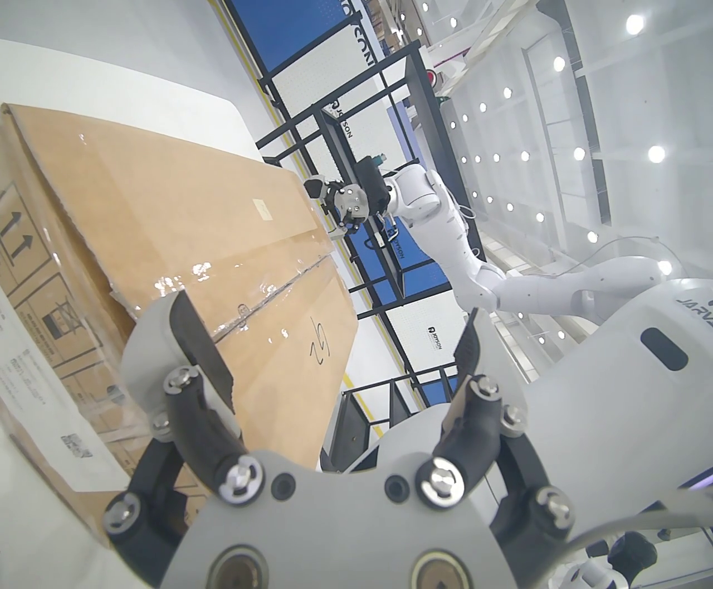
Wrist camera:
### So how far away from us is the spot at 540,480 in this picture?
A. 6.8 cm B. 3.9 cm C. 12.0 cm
A

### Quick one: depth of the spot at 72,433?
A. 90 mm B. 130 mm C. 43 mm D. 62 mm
B

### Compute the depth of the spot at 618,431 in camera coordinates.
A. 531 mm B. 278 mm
B

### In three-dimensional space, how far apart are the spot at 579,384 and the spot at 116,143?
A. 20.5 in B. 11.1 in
A

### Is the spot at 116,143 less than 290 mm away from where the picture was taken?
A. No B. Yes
B

